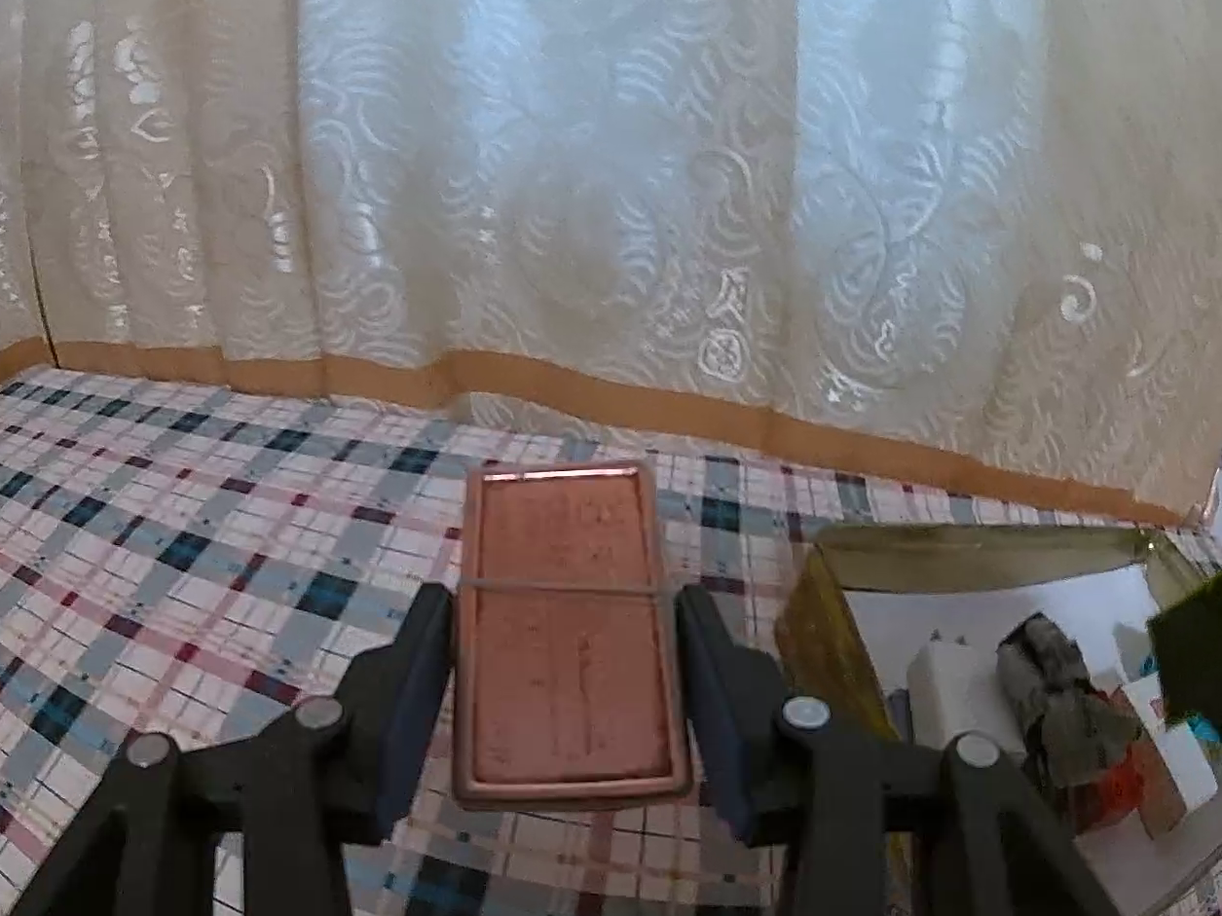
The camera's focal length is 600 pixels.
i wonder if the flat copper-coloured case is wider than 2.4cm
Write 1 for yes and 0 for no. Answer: 1
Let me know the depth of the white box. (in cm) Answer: 15.8
